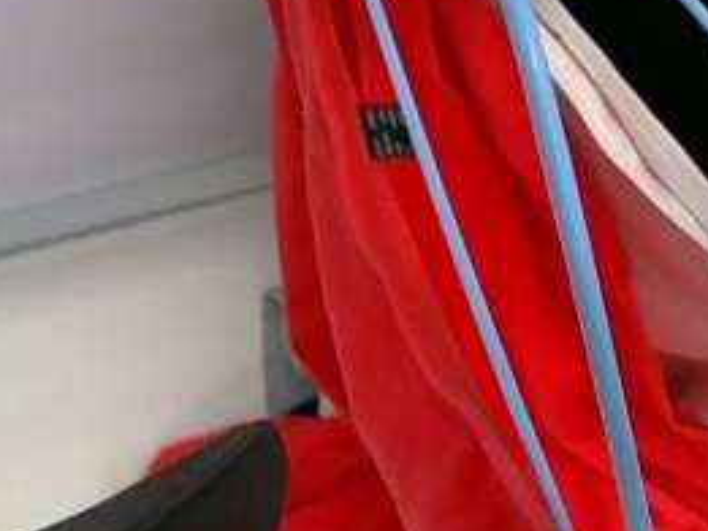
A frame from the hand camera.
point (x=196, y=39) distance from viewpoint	19.9 inches.
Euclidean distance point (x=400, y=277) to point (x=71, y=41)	10.6 inches.
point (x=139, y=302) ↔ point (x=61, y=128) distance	3.5 inches.
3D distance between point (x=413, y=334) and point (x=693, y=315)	5.1 inches.
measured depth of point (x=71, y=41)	19.3 inches.
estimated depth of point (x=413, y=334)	10.4 inches.
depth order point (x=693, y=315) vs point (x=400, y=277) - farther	Point (x=693, y=315).
